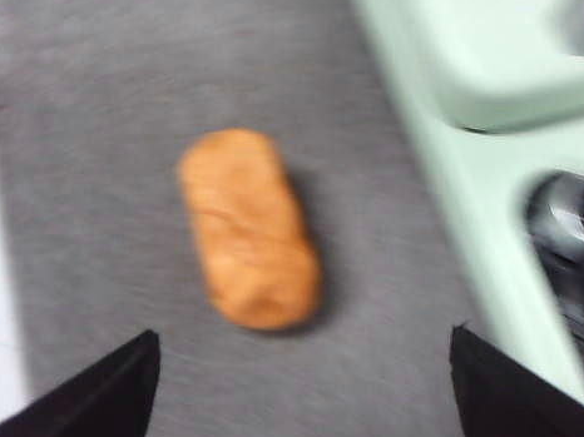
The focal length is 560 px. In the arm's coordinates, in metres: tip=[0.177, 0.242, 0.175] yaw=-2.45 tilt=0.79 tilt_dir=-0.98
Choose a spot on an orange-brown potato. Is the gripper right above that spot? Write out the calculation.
Orange-brown potato: at (260, 263)
Going straight down, the gripper lands at: (270, 407)
Error right in the image: about -0.010 m
Error up in the image: about 0.056 m
Image right, in the arm's axes = (cos(yaw), sin(yaw)) = (cos(-2.45), sin(-2.45)) = (-0.770, -0.638)
Image up, in the arm's axes = (-sin(yaw), cos(yaw)) = (0.638, -0.770)
Move = error right * image right + error up * image up = -0.010 * (-0.770, -0.638) + 0.056 * (0.638, -0.770) = (0.043, -0.037) m
New position = tip + move = (0.177, 0.242) + (0.043, -0.037) = (0.220, 0.205) m
Distance to move = sqrt(0.043^2 + (-0.037)^2) = 0.057 m
Lined up (within 0.02 m)? 0.057 >= 0.02, so no
